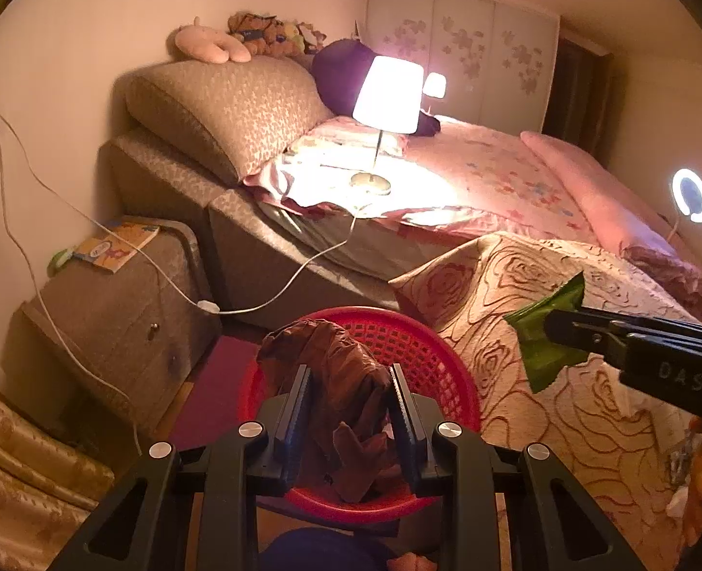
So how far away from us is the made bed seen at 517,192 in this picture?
87.2 centimetres
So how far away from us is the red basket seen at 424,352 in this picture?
29.7 centimetres
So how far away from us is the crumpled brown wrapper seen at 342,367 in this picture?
11.1 centimetres
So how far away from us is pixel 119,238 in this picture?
62.1 centimetres
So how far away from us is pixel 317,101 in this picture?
114.7 centimetres
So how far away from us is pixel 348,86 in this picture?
117.5 centimetres
